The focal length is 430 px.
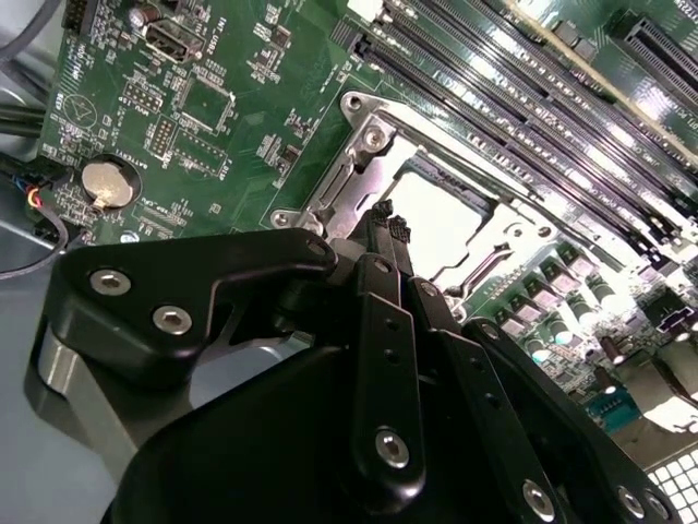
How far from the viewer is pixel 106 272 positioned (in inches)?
2.90

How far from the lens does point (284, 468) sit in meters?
0.062

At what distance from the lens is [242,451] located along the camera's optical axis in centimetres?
6.1

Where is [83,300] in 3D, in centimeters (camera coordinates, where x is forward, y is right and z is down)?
(6.7, -4.1, 0.6)

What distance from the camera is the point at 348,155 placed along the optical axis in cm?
15.9

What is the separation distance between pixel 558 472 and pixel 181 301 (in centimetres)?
8.3

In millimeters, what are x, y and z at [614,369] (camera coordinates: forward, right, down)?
(221, 138, 57)

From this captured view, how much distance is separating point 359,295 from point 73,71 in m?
0.136

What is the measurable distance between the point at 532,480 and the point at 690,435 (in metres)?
0.191

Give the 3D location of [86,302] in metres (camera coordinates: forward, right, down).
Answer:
(0.067, -0.041, 0.007)

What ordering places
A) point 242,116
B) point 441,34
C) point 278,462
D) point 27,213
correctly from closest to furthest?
point 278,462
point 441,34
point 242,116
point 27,213

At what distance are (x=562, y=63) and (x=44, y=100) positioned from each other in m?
0.193

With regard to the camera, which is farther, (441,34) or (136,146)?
(136,146)

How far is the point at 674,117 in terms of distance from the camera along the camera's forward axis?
15.1 centimetres

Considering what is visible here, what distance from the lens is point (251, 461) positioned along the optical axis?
0.061 meters

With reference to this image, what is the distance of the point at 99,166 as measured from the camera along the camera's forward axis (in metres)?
0.166

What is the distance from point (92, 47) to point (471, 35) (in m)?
0.129

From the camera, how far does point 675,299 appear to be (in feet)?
0.619

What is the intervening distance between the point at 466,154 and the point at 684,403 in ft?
0.495

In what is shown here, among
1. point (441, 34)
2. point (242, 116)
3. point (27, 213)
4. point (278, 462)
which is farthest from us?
point (27, 213)

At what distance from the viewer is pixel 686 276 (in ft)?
0.618

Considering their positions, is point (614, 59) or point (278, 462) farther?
point (614, 59)

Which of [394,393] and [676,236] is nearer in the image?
[394,393]
